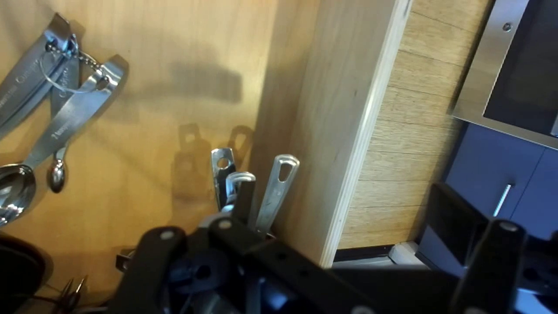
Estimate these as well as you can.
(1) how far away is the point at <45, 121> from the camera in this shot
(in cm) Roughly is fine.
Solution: about 21 cm
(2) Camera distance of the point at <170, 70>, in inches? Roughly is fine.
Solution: about 9 in
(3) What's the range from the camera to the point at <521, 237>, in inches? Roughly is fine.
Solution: about 4 in
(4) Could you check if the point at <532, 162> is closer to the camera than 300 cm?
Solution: yes
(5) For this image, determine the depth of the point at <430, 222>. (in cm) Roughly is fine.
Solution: about 16 cm
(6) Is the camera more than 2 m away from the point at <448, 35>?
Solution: no
